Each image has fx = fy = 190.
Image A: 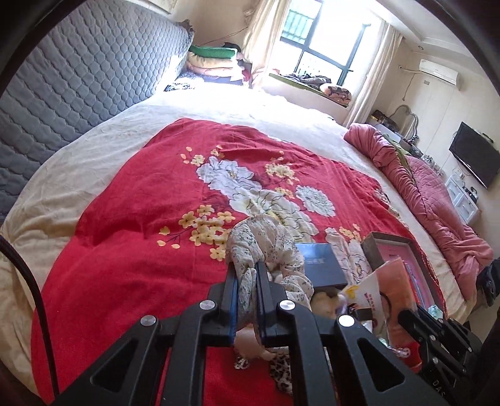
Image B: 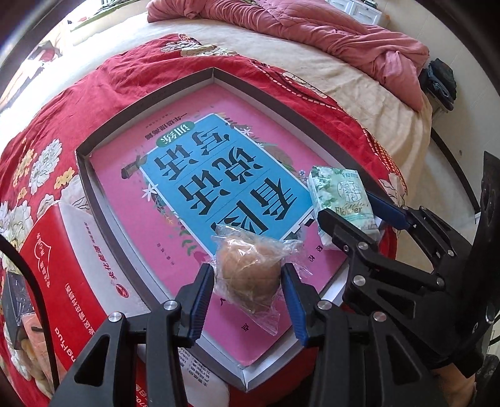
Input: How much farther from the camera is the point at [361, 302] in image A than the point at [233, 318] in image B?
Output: 3.4 in
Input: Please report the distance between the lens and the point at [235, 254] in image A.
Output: 4.5 in
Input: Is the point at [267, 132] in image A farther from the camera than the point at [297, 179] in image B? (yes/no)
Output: yes
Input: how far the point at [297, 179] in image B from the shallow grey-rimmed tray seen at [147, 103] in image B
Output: 8.5 in
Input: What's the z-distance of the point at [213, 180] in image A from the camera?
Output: 15.4 in
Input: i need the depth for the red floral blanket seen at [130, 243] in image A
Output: 9.2 in
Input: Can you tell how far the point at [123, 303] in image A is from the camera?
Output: 6.8 in
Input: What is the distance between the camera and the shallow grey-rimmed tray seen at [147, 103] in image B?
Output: 7.7 in
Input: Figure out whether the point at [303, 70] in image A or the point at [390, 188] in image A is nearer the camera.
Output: the point at [390, 188] in image A
